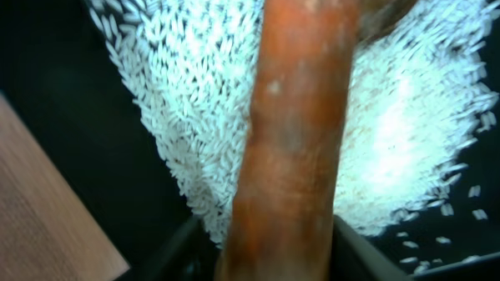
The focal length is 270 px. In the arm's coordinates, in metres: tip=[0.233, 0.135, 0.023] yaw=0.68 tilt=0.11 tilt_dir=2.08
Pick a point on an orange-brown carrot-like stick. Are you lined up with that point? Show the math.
Orange-brown carrot-like stick: pixel (277, 246)
Spot straight below the gripper: (264, 229)
Offset right in the picture ~ 0.003 m
Offset up in the picture ~ 0.009 m (as if seen from straight overhead; perspective puts the point's pixel below the landing spot)
Picture right, in the arm's axes = (cos(yaw), sin(yaw)) = (cos(0.68), sin(0.68)) = (0.778, 0.629)
Picture up, in the arm's axes = (-sin(yaw), cos(yaw)) = (-0.629, 0.778)
Move = offset right * picture right + offset up * picture up = 0.003 * (0.778, 0.629) + 0.009 * (-0.629, 0.778) = (-0.003, 0.009) m
Target = tip + move = (0.233, 0.135) + (-0.003, 0.009) = (0.230, 0.144) m
Distance to move = sqrt((-0.003)**2 + 0.009**2) = 0.009 m
Lined up (within 0.02 m)? 0.009 < 0.02, so yes
